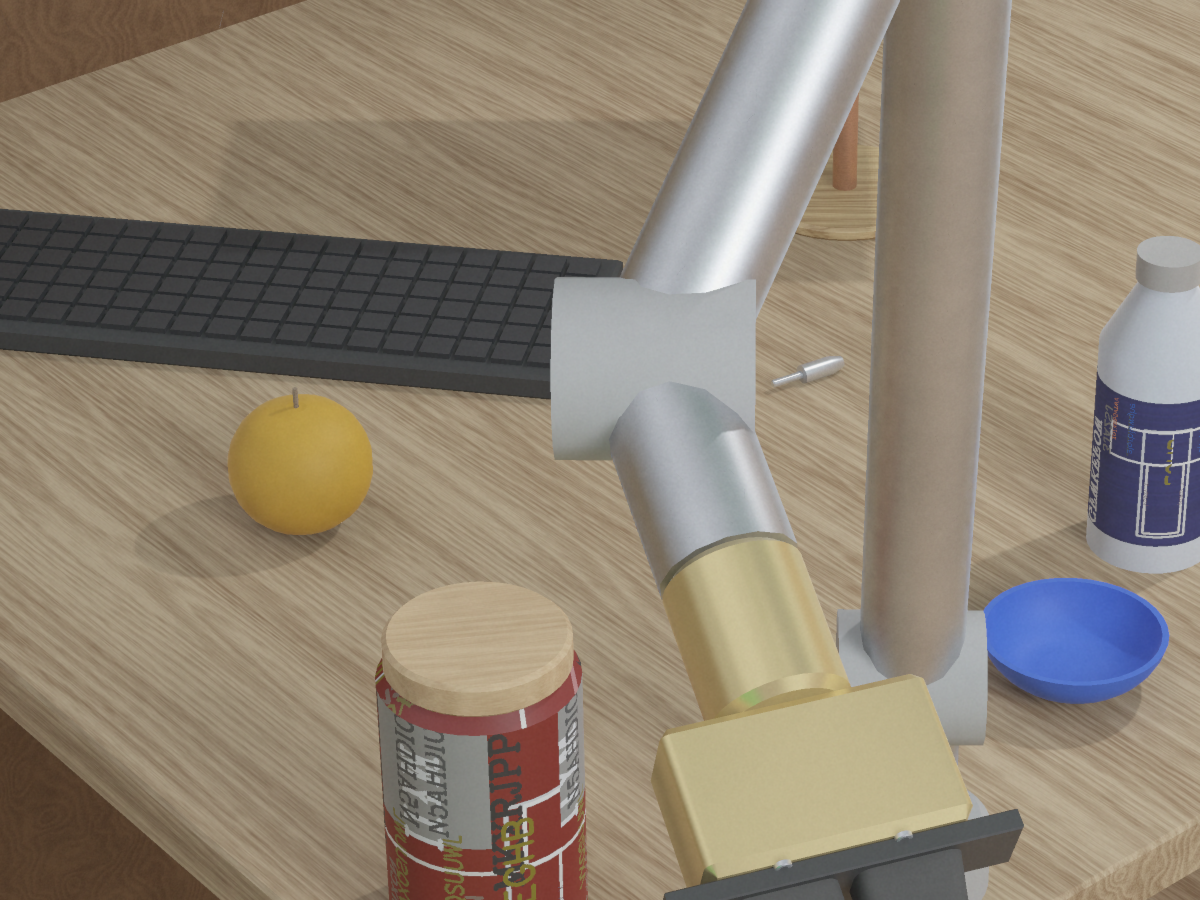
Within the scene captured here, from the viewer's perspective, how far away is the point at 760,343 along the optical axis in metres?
1.831

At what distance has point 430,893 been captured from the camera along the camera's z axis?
138.8 centimetres

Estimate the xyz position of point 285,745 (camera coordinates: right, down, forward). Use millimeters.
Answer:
(-138, 130, 1539)

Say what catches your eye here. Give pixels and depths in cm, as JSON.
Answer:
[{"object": "plug", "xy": [812, 370], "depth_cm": 179.1}, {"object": "bottle", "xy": [1149, 417], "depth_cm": 159.8}]

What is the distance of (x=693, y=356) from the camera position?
0.991 m

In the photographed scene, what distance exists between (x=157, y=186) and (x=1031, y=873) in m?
0.765

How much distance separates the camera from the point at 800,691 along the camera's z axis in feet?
3.104

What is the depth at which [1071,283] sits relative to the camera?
188.0cm

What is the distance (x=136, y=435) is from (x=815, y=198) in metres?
0.421

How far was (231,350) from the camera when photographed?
1809 mm

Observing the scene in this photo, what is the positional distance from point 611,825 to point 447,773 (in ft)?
0.501

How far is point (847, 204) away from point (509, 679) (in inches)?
26.37

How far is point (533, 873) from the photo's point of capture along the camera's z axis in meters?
1.382

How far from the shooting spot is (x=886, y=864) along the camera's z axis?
929mm

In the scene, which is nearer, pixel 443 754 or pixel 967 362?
pixel 967 362

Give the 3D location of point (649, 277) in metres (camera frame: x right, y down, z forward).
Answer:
(0.014, -0.049, 1.005)

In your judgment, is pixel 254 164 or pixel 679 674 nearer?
pixel 679 674

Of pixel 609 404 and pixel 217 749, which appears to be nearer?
pixel 609 404
